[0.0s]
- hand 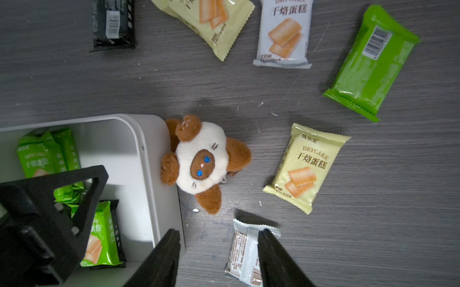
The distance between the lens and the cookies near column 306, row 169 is 16.6 centimetres.
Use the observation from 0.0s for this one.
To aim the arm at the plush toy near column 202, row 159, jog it 2.2 centimetres to the left and 0.6 centimetres up.
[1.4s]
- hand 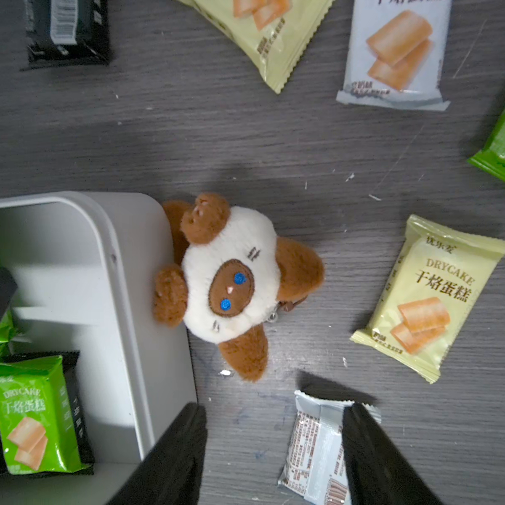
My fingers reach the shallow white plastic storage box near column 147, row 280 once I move 7.3 centimetres to the left, 0.8 centimetres up and 6.6 centimetres forward.
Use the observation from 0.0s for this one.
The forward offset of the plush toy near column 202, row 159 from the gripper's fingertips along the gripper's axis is 7.2 centimetres.
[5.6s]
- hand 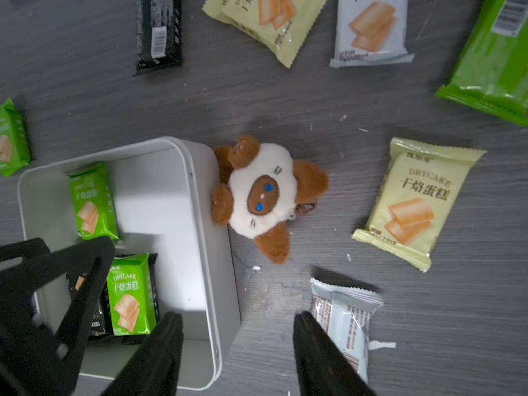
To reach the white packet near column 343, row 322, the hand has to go right.
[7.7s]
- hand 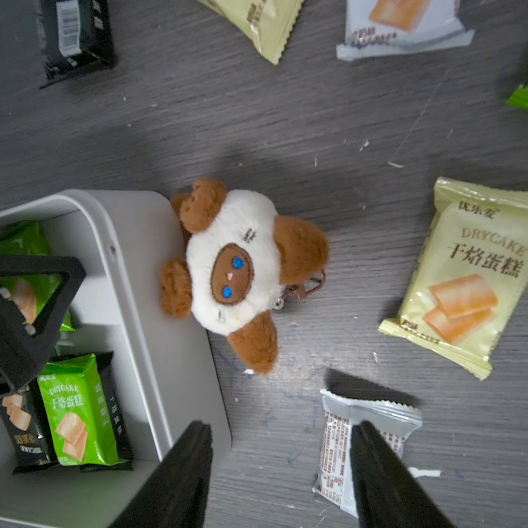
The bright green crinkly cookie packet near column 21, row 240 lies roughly 22.2 centimetres from the fingertips.
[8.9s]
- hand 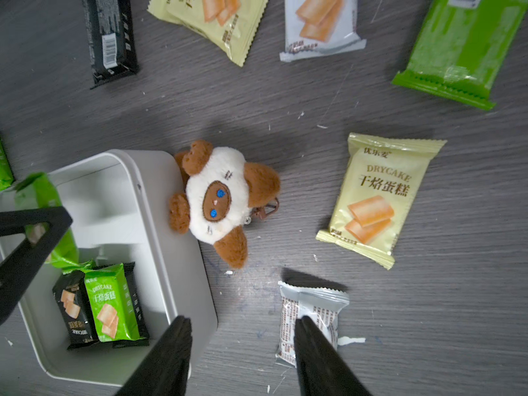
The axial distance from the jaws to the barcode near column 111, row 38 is 17.4 centimetres.
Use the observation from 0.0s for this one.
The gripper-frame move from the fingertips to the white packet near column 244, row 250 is 2.4 centimetres to the right, 9.9 centimetres down and 5.4 centimetres forward.
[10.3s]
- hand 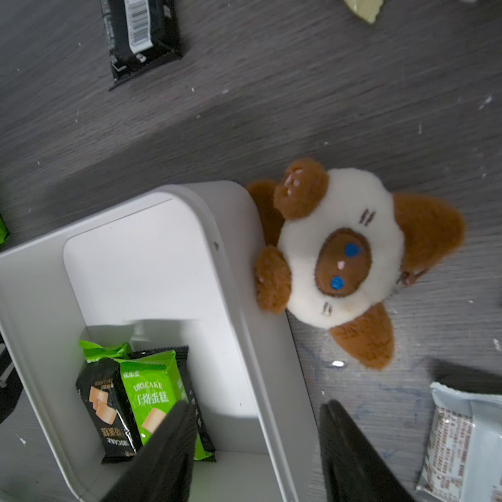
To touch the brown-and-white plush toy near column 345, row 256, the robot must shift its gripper 3.3 centimetres to the right, 3.2 centimetres up and 4.6 centimetres forward.
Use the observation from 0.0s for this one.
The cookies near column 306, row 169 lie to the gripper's right.
